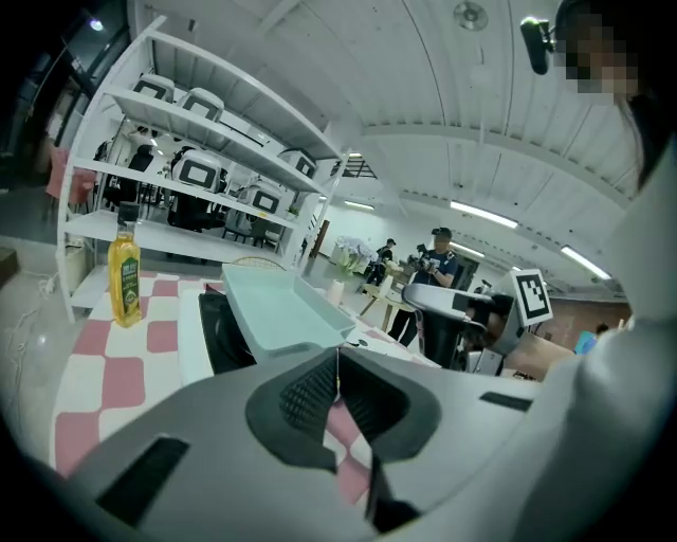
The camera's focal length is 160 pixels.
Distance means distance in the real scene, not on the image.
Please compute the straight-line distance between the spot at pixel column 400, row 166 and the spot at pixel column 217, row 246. 3.28 m
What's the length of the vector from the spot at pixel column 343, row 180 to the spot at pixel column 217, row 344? 5.11 m
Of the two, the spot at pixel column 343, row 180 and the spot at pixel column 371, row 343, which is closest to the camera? the spot at pixel column 371, row 343
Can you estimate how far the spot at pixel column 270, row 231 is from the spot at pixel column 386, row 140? 2.33 m
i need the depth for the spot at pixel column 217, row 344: 0.17 m
